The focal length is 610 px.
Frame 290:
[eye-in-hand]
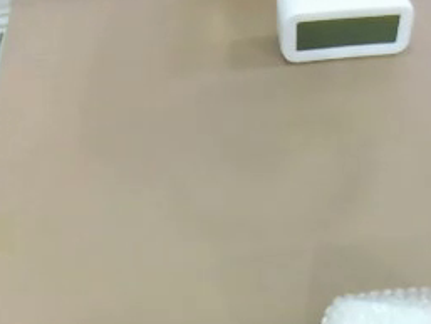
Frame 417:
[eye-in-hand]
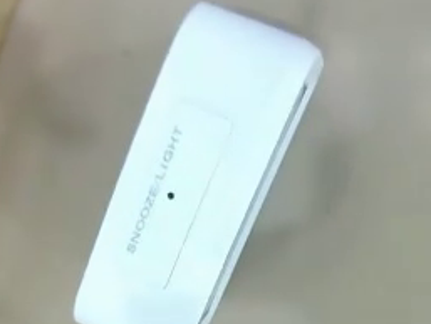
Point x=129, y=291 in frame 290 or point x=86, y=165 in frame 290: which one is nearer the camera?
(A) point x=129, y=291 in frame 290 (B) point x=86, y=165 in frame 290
A
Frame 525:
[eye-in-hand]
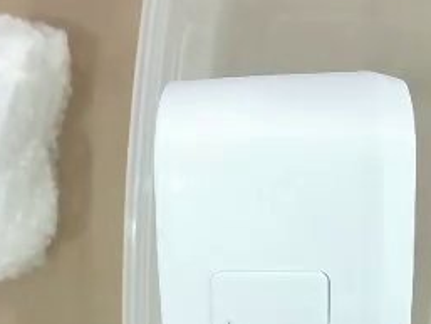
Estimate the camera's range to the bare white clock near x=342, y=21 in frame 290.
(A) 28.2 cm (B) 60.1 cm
B
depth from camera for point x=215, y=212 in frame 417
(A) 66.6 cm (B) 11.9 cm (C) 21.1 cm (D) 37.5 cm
C
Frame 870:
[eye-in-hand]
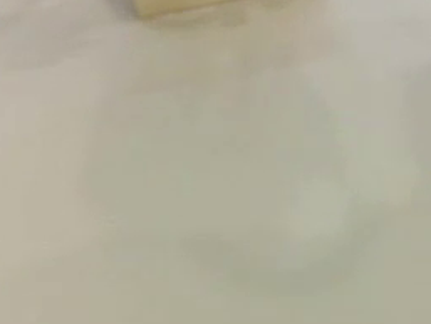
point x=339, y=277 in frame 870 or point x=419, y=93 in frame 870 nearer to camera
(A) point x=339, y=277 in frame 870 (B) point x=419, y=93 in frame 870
A
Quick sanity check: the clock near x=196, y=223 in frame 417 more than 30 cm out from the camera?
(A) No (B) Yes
A
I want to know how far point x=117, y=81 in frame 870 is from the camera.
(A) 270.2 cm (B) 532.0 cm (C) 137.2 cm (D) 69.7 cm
D
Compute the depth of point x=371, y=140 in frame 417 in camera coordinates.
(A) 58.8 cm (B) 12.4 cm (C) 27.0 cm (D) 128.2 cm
C
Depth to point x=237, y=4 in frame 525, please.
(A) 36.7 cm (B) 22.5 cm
A
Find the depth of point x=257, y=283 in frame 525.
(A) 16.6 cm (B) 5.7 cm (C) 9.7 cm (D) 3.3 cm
C
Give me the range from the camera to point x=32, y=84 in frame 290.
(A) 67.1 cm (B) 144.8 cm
A
